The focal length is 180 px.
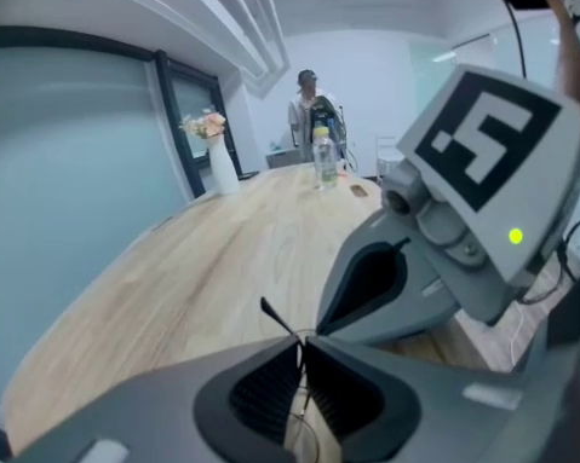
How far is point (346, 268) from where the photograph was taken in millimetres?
135

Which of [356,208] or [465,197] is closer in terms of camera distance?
[465,197]

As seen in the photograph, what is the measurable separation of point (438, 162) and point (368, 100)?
3446 millimetres

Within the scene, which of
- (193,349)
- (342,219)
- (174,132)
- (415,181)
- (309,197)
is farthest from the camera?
(174,132)

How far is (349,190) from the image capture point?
0.494m

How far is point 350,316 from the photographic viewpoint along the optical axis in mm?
115

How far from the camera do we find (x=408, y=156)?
8.7 cm

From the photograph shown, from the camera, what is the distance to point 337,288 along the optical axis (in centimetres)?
13.5

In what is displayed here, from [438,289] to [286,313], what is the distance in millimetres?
138

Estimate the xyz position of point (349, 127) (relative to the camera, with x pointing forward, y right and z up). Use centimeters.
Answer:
(276.5, 95.6, 174.4)

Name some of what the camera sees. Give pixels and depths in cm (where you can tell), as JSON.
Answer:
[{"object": "bottle", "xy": [325, 158], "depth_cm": 51.6}, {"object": "white vase", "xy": [224, 168], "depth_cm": 71.6}, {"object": "tabletop", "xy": [188, 284], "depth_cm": 24.9}, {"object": "glasses", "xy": [275, 313]}, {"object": "person", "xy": [309, 102]}]

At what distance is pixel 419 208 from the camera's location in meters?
0.088

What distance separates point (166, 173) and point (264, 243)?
1.225 meters

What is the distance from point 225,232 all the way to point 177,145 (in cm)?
121.4

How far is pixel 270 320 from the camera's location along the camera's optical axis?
168 mm

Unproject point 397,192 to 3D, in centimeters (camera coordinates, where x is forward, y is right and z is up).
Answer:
(9.2, 5.9, 2.3)

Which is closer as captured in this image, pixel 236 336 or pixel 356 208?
pixel 236 336

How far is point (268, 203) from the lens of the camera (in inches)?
20.30
